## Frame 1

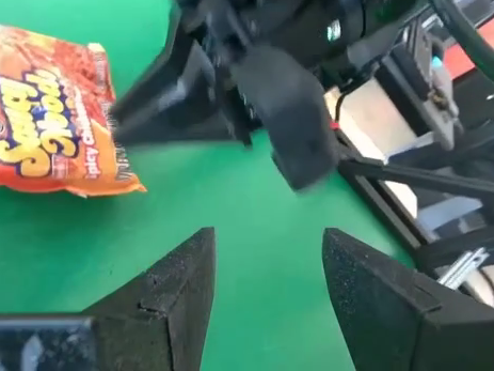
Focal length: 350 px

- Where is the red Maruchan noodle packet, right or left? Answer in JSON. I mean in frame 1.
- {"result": "left"}
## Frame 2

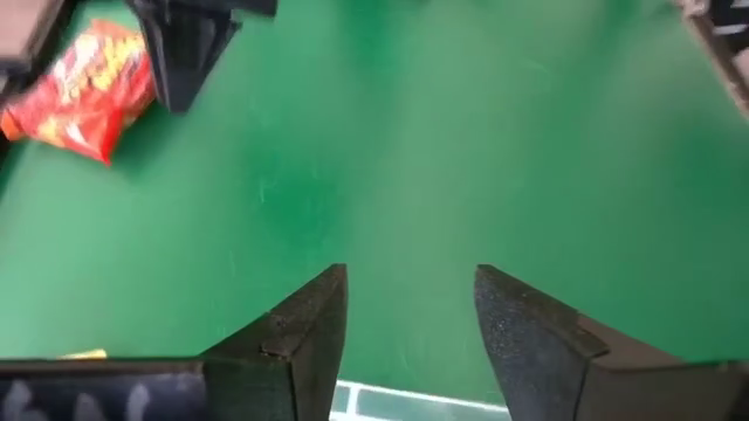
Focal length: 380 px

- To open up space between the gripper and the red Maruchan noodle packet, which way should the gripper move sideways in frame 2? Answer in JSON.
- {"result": "right"}
